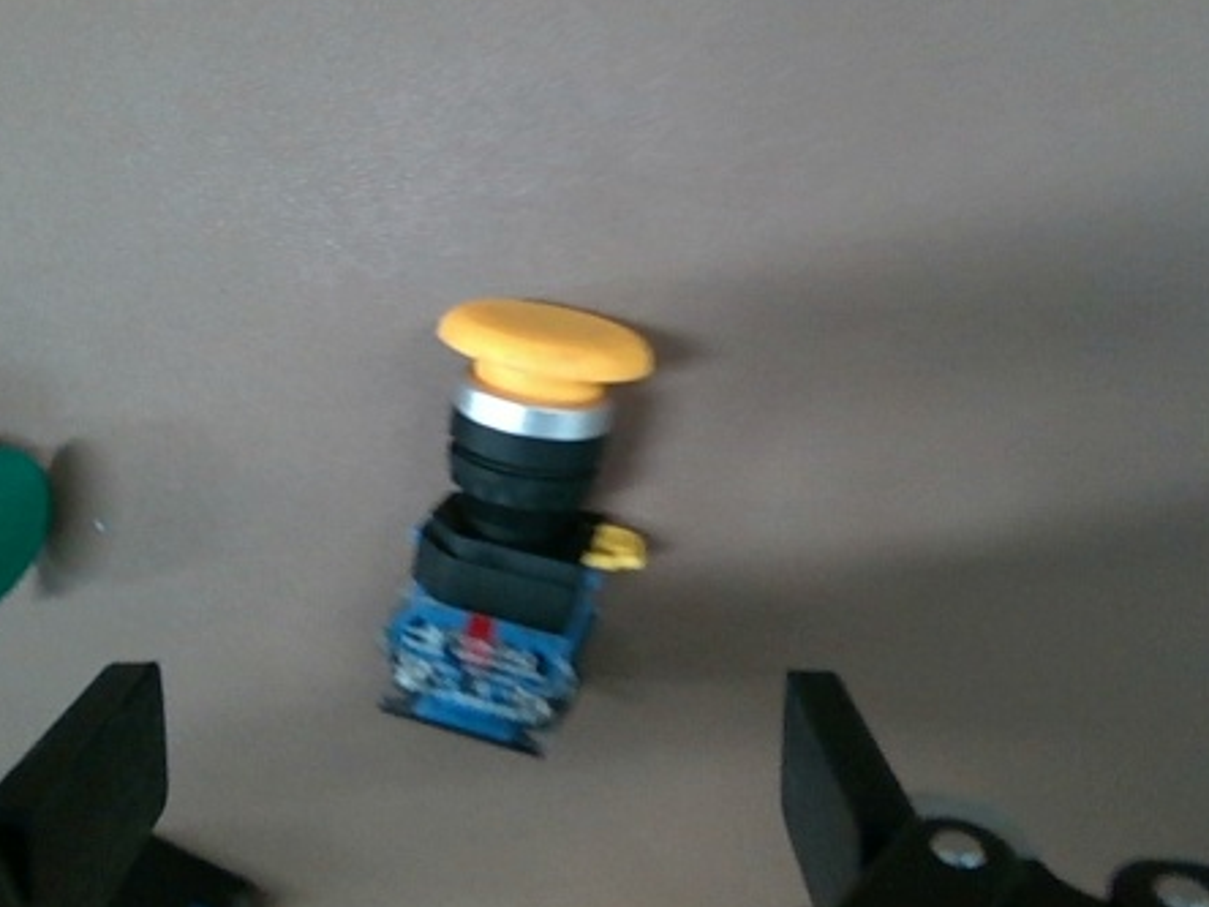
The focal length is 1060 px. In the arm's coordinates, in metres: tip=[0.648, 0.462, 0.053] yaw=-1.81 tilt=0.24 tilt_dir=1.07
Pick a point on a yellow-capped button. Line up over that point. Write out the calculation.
Yellow-capped button: pixel (537, 352)
Going straight down, the gripper lands at: (527, 630)
Error right in the picture ≈ 0.003 m
Error up in the picture ≈ 0.051 m
Picture right, in the arm's axes = (cos(yaw), sin(yaw)) = (cos(-1.81), sin(-1.81)) = (-0.237, -0.972)
Picture up, in the arm's axes = (-sin(yaw), cos(yaw)) = (0.972, -0.237)
Move = error right × picture right + error up × picture up = 0.003 × (-0.237, -0.972) + 0.051 × (0.972, -0.237) = (0.049, -0.015) m
New position = tip + move = (0.648, 0.462) + (0.049, -0.015) = (0.697, 0.447) m
Length of the move = √(0.049² + (-0.015)²) = 0.051 m
Already lined up (within 0.02 m)? 0.051 ≥ 0.02, so no
